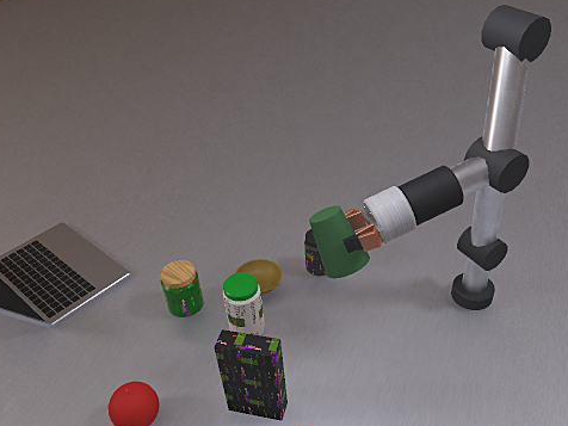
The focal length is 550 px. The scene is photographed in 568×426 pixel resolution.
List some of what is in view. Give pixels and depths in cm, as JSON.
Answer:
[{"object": "jar", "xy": [244, 303], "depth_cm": 100.3}, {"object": "box", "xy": [252, 374], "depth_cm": 86.3}]

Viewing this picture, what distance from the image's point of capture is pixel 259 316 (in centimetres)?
104.6

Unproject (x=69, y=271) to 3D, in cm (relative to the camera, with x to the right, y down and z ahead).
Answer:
(-48.5, 13.3, 125.1)

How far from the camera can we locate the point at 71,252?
130.6 centimetres

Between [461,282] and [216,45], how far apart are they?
162.3 centimetres

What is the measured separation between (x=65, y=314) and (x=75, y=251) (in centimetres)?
20.5

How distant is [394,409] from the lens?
92.8cm

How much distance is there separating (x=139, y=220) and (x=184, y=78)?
0.866 m

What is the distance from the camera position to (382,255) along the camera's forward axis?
1.239 meters

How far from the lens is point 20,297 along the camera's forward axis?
1.183 m

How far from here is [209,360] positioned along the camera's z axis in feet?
3.409

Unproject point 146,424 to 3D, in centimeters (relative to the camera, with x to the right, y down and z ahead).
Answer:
(-22.8, 35.0, 90.2)

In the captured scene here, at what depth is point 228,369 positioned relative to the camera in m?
0.872

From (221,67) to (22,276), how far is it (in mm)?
1201

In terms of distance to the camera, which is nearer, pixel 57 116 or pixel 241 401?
pixel 241 401

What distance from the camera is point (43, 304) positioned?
1171 mm
